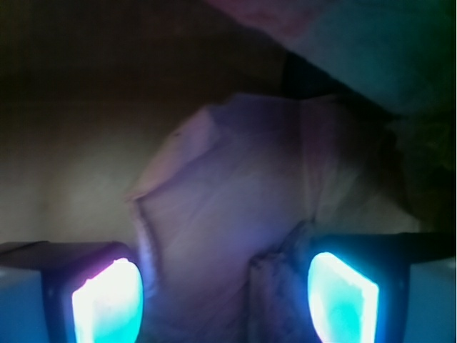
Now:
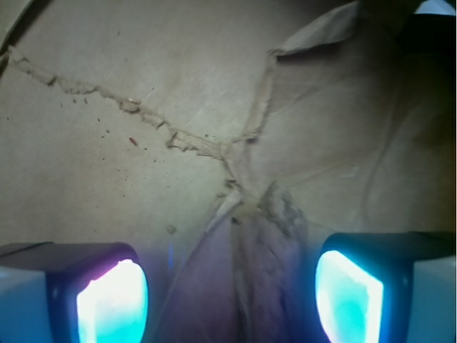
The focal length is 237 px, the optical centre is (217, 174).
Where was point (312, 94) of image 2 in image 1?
[216, 199]
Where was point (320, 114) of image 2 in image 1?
[233, 216]
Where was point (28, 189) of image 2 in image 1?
out of view
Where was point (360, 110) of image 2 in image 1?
[275, 195]
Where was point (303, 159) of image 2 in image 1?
[231, 271]
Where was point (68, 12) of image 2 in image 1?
out of view
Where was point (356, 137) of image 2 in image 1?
[280, 226]
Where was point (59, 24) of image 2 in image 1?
out of view
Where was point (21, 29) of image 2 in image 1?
out of view
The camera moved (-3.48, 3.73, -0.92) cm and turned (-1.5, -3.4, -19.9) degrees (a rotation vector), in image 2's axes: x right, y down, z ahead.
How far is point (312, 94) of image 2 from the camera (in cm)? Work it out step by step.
In image 1: (216, 199)
Lens distortion: small
Without the rotation = (216, 199) rotated by (1.5, 3.4, 19.9) degrees = (222, 193)
Shift in y = 193 - 94 = 99 px
Pixels from centre = 193 - 174 = 19 px
Depth = (focal length × move down - pixels from centre × move ahead) / shift = (237 × 3.73 - 19 × (-0.92)) / 99 = (884.01 - (-17.48)) / 99 = 901.49 / 99 = 9.1 cm
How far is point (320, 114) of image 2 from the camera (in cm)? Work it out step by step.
In image 1: (233, 216)
Lens distortion: small
Without the rotation = (233, 216) rotated by (1.5, 3.4, 19.9) degrees = (233, 215)
Shift in y = 215 - 114 = 101 px
Pixels from centre = 215 - 174 = 41 px
Depth = (focal length × move down - pixels from centre × move ahead) / shift = (237 × 3.73 - 41 × (-0.92)) / 101 = (884.01 - (-37.72)) / 101 = 921.73 / 101 = 9.1 cm
